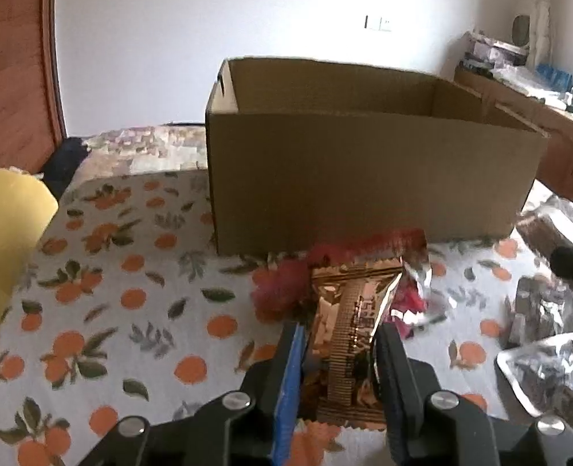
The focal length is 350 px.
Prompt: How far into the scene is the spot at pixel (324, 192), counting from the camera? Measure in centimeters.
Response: ~26.5 centimeters

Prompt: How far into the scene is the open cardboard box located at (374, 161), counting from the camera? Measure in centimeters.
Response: ~25.2 centimeters

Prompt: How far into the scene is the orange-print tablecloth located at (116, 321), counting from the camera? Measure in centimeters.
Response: ~23.0 centimeters

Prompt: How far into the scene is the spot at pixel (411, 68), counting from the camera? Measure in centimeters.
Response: ~195.1 centimeters

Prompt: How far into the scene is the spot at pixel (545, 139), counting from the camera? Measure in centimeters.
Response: ~25.8 centimeters

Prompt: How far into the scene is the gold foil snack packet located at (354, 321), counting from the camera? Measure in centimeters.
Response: ~11.8 centimeters

